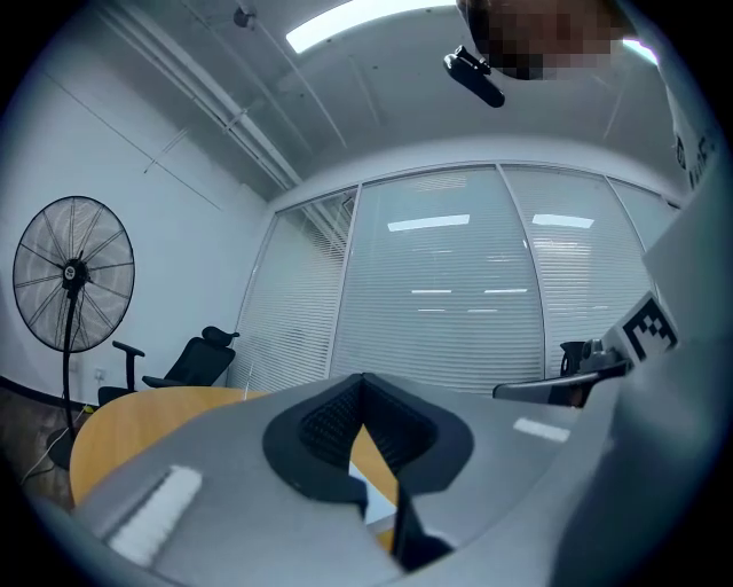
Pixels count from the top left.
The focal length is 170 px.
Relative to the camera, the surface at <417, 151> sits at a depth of 1.28 meters.
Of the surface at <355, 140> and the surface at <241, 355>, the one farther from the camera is the surface at <355, 140>.
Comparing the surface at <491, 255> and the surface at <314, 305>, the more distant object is the surface at <314, 305>.
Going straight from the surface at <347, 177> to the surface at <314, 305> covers 1.27 meters.
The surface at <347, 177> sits 1.50 meters from the camera.
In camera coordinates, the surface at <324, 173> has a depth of 1.70 meters.
